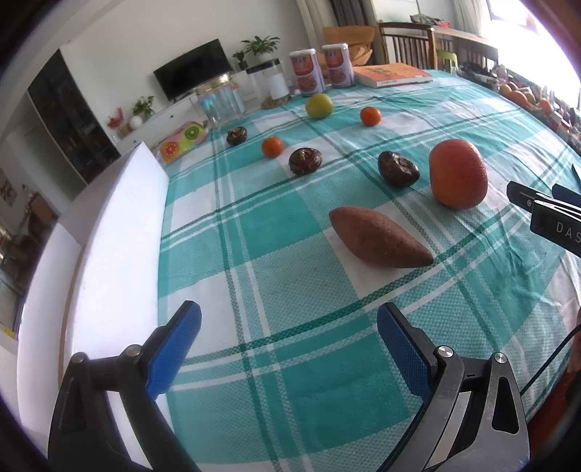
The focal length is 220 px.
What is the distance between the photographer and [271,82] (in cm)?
42.3

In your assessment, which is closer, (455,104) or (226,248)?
(226,248)

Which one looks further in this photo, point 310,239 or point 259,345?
point 310,239

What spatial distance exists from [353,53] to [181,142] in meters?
1.764

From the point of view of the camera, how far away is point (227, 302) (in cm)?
19.3

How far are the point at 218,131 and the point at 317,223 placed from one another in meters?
0.400

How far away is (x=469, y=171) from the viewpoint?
0.138 meters

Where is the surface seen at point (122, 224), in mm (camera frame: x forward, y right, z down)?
(203, -186, -18)

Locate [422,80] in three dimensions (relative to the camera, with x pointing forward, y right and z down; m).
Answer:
(0.400, 0.358, -0.424)

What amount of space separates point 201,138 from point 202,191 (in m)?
0.206

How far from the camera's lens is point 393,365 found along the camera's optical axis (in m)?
0.124

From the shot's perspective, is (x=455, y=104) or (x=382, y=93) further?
(x=382, y=93)

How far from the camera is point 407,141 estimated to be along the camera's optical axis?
262 millimetres

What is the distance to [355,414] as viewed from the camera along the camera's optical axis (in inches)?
4.37

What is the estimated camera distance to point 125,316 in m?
0.156

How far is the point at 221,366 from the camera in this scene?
6.20 inches

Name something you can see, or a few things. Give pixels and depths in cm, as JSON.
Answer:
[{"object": "green-yellow fruit", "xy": [319, 105], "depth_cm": 33.9}, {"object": "big red apple", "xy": [458, 173], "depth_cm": 14.5}, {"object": "white box", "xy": [120, 232], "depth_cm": 19.4}, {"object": "sweet potato", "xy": [378, 237], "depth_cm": 15.3}]

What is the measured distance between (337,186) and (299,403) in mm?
214
